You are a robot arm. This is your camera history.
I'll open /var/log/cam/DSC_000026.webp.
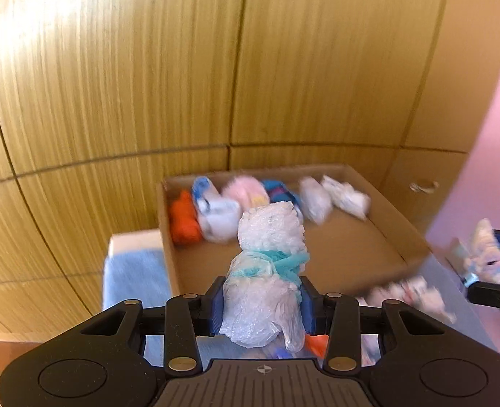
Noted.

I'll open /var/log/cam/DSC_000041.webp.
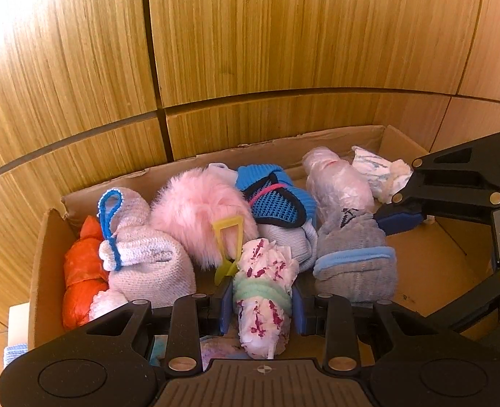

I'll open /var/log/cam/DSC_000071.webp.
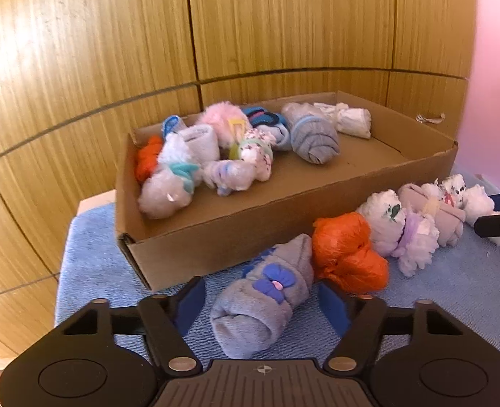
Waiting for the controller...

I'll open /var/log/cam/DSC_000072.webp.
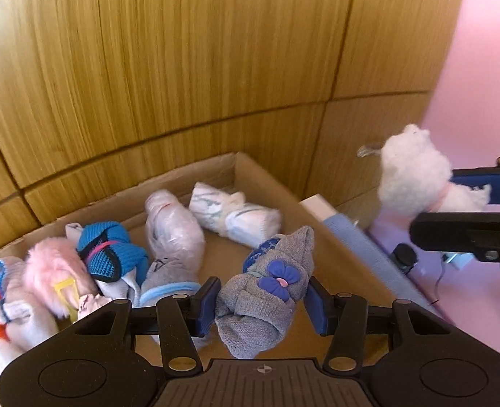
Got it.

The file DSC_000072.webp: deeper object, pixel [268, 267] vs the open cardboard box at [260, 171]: The open cardboard box at [260, 171]
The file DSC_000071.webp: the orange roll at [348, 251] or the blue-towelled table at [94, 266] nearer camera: The orange roll
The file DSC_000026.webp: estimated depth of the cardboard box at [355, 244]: 0.362 metres
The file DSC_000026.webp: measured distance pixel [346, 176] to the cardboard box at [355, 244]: 0.148 metres
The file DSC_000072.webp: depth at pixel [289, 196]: 0.217 metres
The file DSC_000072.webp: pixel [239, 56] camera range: 0.186 metres
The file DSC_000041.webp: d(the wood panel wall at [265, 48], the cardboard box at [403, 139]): 0.154 metres
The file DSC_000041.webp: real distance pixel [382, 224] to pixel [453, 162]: 0.057 metres
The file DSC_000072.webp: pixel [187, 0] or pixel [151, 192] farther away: Pixel [151, 192]
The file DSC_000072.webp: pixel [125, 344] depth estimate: 0.065 metres
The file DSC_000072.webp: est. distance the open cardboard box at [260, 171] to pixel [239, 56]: 0.103 metres
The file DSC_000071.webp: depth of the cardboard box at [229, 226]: 0.162 metres
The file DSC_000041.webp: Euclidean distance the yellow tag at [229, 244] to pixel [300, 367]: 0.095 metres
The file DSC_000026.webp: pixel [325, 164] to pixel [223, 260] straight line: 0.249 metres
